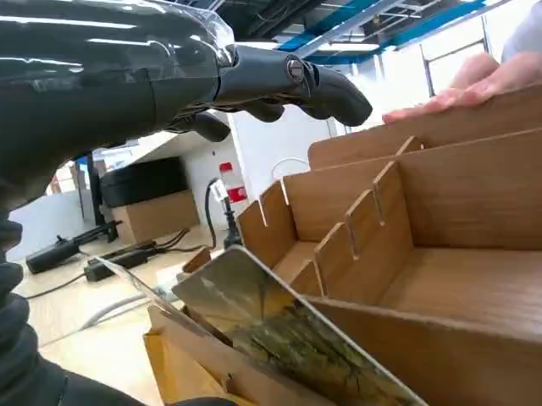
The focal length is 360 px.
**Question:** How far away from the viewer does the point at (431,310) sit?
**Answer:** 15.1 centimeters from the camera.

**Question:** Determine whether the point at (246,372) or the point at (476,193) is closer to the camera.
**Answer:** The point at (246,372) sits closer.

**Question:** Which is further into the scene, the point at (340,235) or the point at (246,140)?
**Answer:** Farther: the point at (246,140)

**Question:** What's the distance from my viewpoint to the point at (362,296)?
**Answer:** 17.3 centimeters.

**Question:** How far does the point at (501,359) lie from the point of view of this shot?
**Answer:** That's 8.4 centimeters.

